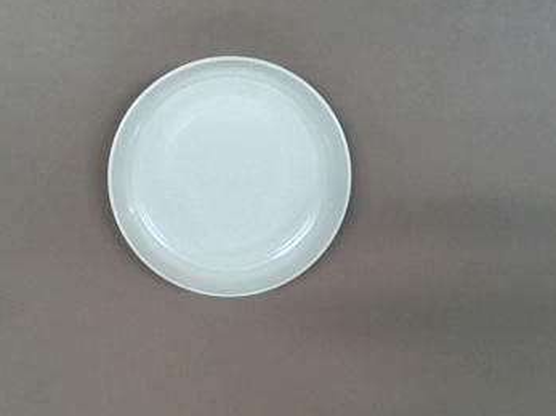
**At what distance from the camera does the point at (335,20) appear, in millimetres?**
512 mm.

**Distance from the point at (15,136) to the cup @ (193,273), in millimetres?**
Not in view.

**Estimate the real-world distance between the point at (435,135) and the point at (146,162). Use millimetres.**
242 mm.

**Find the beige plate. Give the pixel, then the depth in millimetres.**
(231,176), 525 mm

